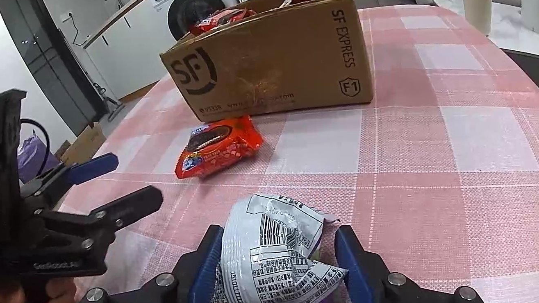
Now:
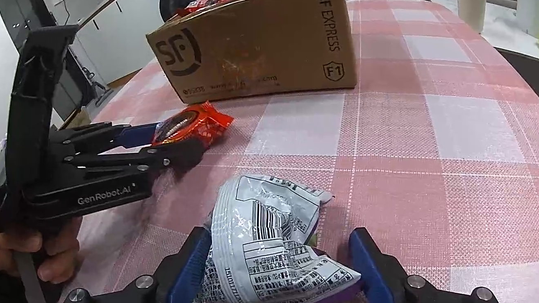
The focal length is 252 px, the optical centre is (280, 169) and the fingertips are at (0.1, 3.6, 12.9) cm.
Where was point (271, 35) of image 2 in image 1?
[286, 53]
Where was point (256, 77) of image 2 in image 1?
[273, 95]
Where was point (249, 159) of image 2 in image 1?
[271, 179]
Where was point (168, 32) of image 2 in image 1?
[183, 51]
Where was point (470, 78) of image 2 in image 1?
[483, 86]
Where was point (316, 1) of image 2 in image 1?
[330, 18]
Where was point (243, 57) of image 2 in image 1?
[259, 75]
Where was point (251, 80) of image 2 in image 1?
[268, 97]
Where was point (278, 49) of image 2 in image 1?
[294, 67]
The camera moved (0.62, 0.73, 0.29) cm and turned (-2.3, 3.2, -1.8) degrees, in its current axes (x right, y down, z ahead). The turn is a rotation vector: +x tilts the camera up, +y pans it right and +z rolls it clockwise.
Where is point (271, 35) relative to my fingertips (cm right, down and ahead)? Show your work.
Same point in image 1: (286, 53)
Lens distortion: too large to triangulate
Depth by eye: about 21.3 cm
Right of the camera: about -0.9 cm
Down from the camera: about -12.6 cm
From the fingertips = (right, down, depth) - fingertips = (-0.9, -12.6, 21.3) - (0.1, 3.6, 12.9) = (-1.0, -16.2, 8.4) cm
Would the fingertips close on that exact spot? no
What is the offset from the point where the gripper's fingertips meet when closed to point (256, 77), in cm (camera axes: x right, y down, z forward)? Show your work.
Same point in image 1: (273, 95)
Lens distortion: small
Corrected for the turn = (273, 95) rotated by (2.3, -3.2, 1.8) degrees = (261, 83)
Parallax in y = 83 - 77 = 6 px, too small to triangulate
Depth by eye: about 25.6 cm
Right of the camera: about -2.5 cm
Down from the camera: about -9.9 cm
From the fingertips = (right, down, depth) - fingertips = (-2.5, -9.9, 25.6) - (0.1, 3.6, 12.9) = (-2.6, -13.5, 12.7) cm
Would the fingertips close on that exact spot? no
